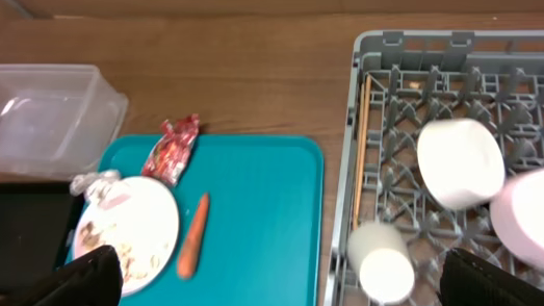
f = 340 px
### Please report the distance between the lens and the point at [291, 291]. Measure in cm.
47.7 centimetres

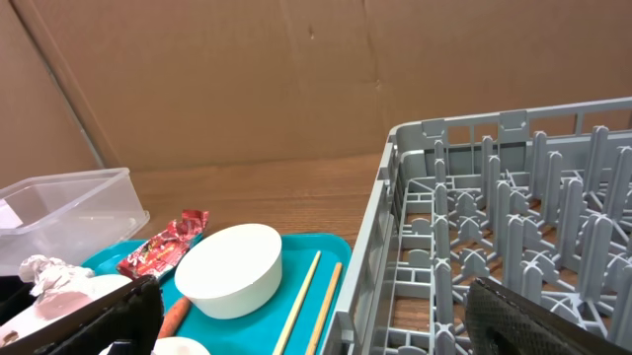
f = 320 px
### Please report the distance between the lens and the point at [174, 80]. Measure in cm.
72.3 centimetres

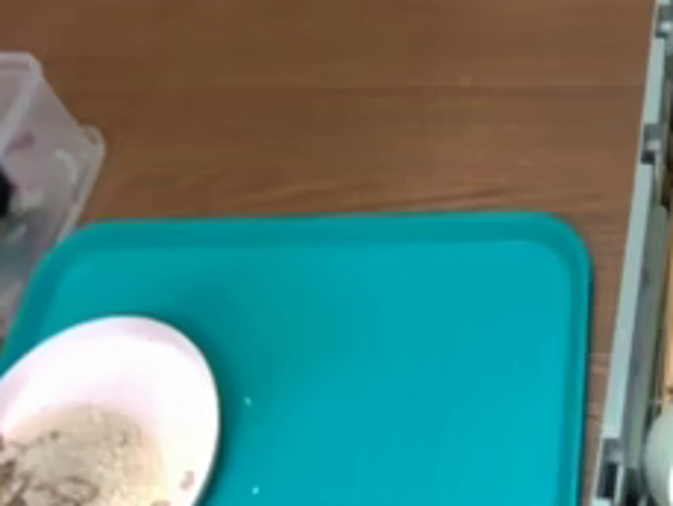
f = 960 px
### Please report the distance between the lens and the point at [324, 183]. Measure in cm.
72.1 centimetres

